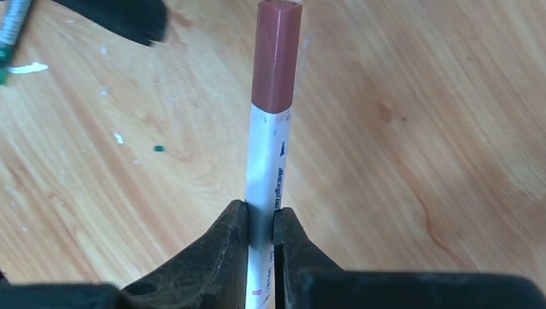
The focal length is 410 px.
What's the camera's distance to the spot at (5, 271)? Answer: Approximately 10.6 in.
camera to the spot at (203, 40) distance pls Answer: Estimated at 7.9 in.
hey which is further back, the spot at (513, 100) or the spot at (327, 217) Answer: The more distant is the spot at (327, 217).
